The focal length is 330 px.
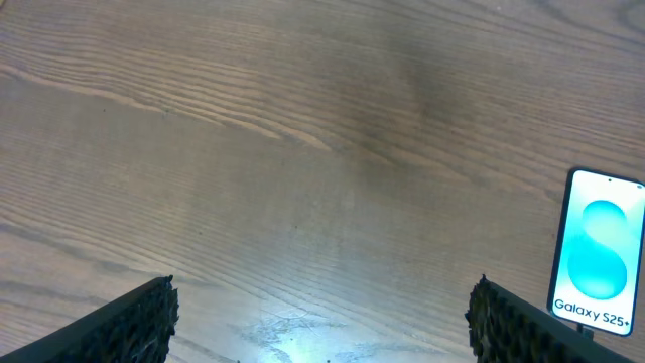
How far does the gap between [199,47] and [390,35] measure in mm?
248

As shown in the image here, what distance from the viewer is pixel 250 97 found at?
0.406 metres

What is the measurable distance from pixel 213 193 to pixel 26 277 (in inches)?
9.59

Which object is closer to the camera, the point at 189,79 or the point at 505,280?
the point at 505,280

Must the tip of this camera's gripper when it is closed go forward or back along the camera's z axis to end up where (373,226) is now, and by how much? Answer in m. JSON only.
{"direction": "forward", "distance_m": 0.268}

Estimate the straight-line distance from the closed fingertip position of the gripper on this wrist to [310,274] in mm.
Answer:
272

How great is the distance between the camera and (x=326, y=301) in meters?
0.352

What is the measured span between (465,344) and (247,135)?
1.087 feet

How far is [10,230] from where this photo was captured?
398 millimetres

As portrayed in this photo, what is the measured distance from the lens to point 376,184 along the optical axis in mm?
372

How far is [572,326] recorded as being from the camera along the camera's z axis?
327 mm

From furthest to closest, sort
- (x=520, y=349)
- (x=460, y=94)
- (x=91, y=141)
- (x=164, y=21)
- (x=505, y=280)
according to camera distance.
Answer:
(x=164, y=21) > (x=91, y=141) > (x=460, y=94) > (x=505, y=280) > (x=520, y=349)

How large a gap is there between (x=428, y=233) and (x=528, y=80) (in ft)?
0.714

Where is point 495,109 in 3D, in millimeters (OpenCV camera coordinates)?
(198, -84, 378)

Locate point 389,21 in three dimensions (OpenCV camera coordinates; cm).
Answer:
(8.1, -20.2, 41.1)

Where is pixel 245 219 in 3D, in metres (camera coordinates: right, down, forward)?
(-0.091, 0.043, 0.376)

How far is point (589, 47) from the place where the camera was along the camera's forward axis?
383 mm

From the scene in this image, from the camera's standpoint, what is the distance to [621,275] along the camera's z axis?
0.325 metres

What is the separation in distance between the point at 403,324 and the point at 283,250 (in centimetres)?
14.9

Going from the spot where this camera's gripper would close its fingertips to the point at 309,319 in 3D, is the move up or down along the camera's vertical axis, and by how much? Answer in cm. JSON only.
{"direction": "down", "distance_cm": 11.3}

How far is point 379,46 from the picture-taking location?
1.329 ft

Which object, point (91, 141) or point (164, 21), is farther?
point (164, 21)

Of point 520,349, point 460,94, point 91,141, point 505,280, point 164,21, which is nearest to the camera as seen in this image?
point 520,349

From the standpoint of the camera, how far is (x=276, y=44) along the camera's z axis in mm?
418

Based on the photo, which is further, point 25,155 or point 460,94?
point 25,155

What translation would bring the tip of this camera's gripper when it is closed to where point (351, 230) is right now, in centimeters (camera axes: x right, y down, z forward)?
(3.0, 2.0, 26.9)

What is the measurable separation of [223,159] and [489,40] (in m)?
0.353
